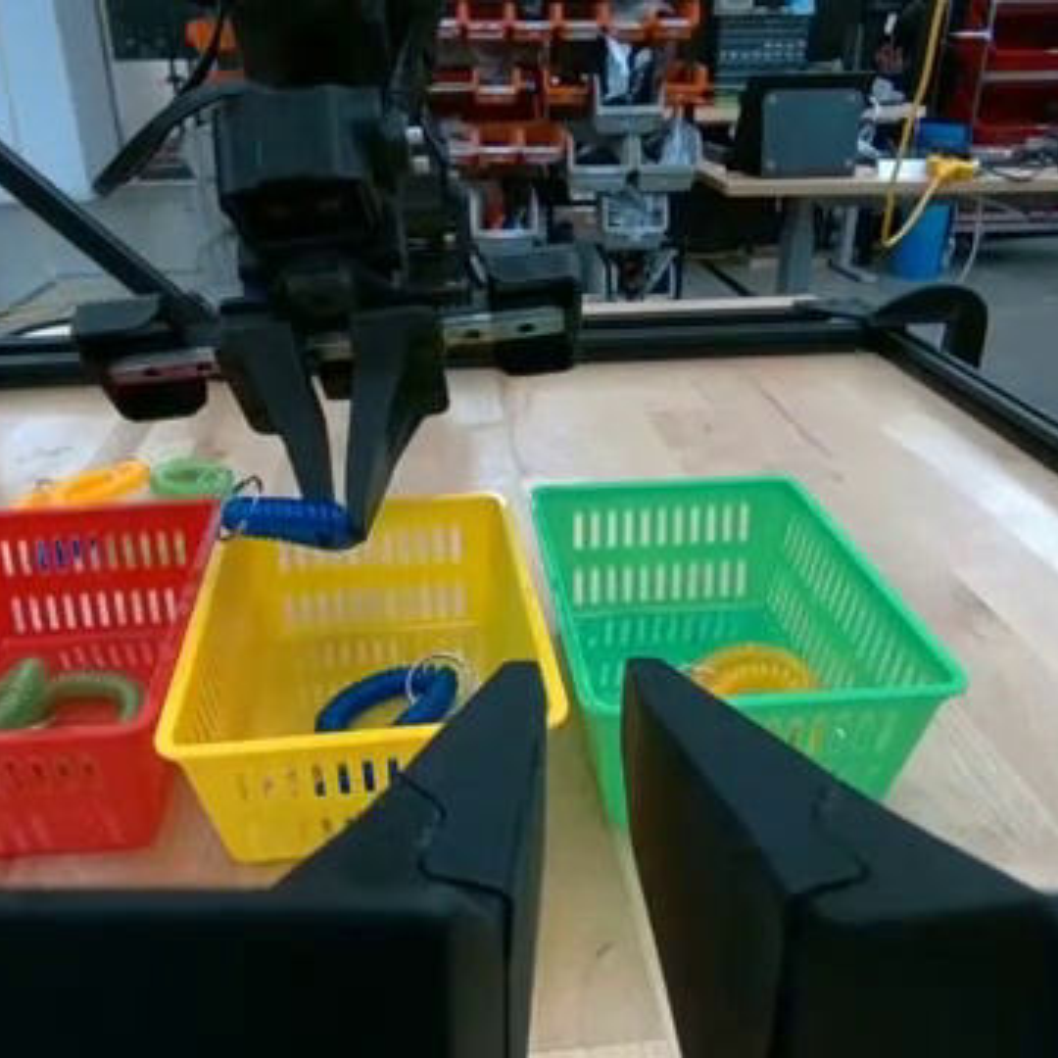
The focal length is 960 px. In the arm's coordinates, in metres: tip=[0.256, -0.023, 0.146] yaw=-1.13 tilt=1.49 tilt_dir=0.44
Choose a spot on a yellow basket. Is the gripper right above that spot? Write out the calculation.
Yellow basket: pixel (245, 780)
Spot straight below the gripper: below the picture
Gap right in the picture ≈ -0.078 m
Gap up in the picture ≈ 0.112 m
Picture right, in the arm's axes = (cos(yaw), sin(yaw)) = (cos(-1.13), sin(-1.13)) = (0.427, -0.904)
Picture up, in the arm's axes = (-sin(yaw), cos(yaw)) = (0.904, 0.427)
Move = gap right · picture right + gap up · picture up = -0.078 · (0.427, -0.904) + 0.112 · (0.904, 0.427) = (0.068, 0.118) m
Goal = tip + move = (0.256, -0.023) + (0.068, 0.118) = (0.324, 0.095) m
Length of the move = √(0.068² + 0.118²) = 0.136 m
Lined up (within 0.02 m)? 0.136 ≥ 0.02, so no
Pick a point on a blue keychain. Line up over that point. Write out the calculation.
Blue keychain: pixel (286, 521)
Spot straight below the gripper: below the picture
Gap right in the picture ≈ -0.077 m
Gap up in the picture ≈ 0.189 m
Picture right, in the arm's axes = (cos(yaw), sin(yaw)) = (cos(-1.13), sin(-1.13)) = (0.427, -0.904)
Picture up, in the arm's axes = (-sin(yaw), cos(yaw)) = (0.904, 0.427)
Move = gap right · picture right + gap up · picture up = -0.077 · (0.427, -0.904) + 0.189 · (0.904, 0.427) = (0.138, 0.150) m
Goal = tip + move = (0.256, -0.023) + (0.138, 0.150) = (0.394, 0.127) m
Length of the move = √(0.138² + 0.150²) = 0.204 m
Lined up already (within 0.02 m)? 0.204 ≥ 0.02, so no
